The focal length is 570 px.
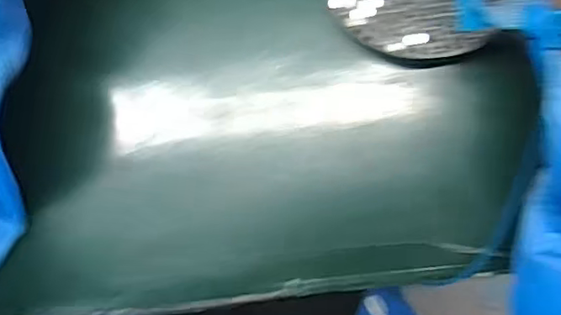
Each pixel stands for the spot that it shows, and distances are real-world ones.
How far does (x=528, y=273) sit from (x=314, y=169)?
0.424ft

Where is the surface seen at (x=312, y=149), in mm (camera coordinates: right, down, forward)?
(21, -6, 334)

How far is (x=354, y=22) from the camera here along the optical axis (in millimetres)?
314

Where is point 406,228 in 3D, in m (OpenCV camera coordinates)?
(0.077, 0.041, 0.337)

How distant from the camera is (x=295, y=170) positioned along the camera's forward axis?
0.337m

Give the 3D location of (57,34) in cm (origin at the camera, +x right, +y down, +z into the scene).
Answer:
(-12.1, -7.0, 33.2)

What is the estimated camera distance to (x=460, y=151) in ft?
1.099

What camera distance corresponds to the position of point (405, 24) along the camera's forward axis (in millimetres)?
312

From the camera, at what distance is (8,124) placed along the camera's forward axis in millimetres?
324

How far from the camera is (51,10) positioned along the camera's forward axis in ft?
1.087

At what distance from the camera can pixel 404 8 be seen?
0.312 metres

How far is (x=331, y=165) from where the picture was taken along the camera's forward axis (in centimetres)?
33.6

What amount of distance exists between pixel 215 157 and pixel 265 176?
1.20 inches

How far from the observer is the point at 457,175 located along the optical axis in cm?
33.5

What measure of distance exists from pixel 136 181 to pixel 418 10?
0.605 ft
